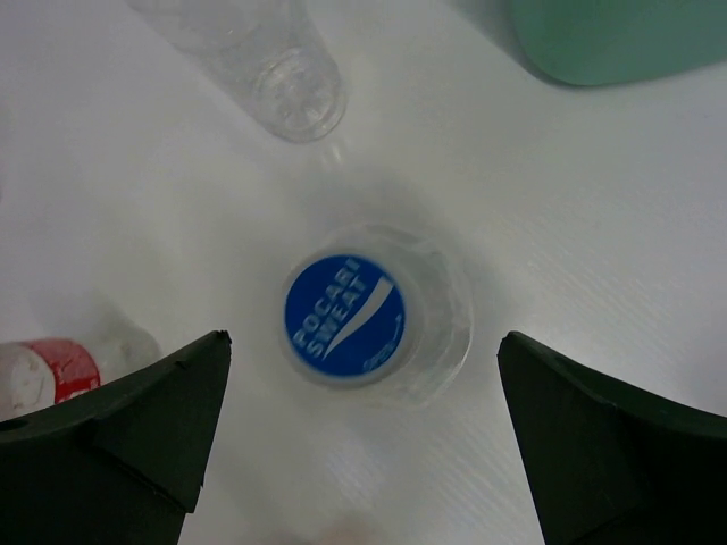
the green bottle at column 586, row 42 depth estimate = 229 mm.
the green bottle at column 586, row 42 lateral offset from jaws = Right 116 mm.
